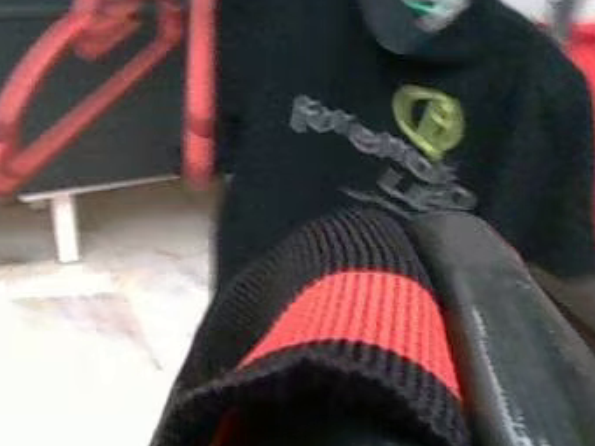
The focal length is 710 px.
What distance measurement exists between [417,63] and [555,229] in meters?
0.229

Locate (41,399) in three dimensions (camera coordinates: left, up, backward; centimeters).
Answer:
(42.5, -29.5, -115.9)

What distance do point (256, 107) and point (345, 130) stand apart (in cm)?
9.8

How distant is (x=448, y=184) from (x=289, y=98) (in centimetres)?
19.0

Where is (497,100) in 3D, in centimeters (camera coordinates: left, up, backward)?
(-19.5, 11.7, -69.6)

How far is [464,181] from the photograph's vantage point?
0.745 metres

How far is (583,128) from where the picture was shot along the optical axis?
2.224ft

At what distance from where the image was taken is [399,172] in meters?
0.768

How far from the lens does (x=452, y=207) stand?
30.02 inches

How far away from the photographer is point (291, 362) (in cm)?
7.8

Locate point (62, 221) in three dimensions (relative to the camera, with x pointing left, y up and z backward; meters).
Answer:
(0.470, 0.002, -1.424)

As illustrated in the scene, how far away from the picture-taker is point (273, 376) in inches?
3.08

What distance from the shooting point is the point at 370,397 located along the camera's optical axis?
7.7 centimetres

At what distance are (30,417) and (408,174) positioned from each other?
2.464 ft

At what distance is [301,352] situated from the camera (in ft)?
0.258

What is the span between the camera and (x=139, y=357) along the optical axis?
126.9 centimetres
